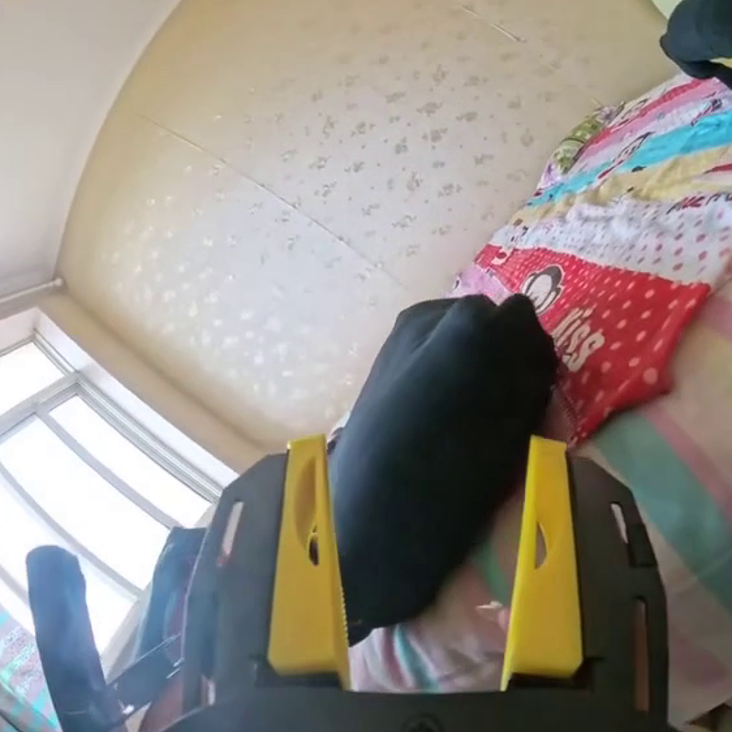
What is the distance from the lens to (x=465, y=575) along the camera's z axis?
0.190 meters

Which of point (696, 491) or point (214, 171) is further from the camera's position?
point (214, 171)

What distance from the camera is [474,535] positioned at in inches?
7.82

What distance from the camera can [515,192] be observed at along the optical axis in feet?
5.104

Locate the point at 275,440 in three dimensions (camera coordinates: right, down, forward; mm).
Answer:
(-592, 461, 2293)

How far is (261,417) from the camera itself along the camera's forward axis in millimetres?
2271

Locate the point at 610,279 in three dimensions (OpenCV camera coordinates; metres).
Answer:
(0.208, -0.087, 0.274)

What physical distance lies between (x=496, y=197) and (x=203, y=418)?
6.851 ft

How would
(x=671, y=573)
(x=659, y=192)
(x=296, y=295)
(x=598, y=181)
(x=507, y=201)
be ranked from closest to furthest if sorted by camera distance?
1. (x=671, y=573)
2. (x=659, y=192)
3. (x=598, y=181)
4. (x=507, y=201)
5. (x=296, y=295)

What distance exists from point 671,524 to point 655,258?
0.656 ft

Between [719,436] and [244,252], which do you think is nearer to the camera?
[719,436]

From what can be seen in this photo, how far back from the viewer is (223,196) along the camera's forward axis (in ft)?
6.182

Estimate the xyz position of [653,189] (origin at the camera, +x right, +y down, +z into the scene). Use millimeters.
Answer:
(340, -246, 346)

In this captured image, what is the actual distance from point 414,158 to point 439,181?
16.6cm

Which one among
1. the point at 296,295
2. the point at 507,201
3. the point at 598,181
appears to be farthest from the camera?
the point at 296,295

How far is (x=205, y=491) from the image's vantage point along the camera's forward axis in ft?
6.791

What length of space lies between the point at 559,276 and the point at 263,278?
1767 mm

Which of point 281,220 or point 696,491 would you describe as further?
point 281,220

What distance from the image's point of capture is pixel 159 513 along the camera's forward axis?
5.791 feet

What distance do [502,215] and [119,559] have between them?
2466mm

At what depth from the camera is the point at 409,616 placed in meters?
0.202

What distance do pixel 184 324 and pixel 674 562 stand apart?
96.73 inches

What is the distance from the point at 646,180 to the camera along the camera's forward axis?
0.394 m
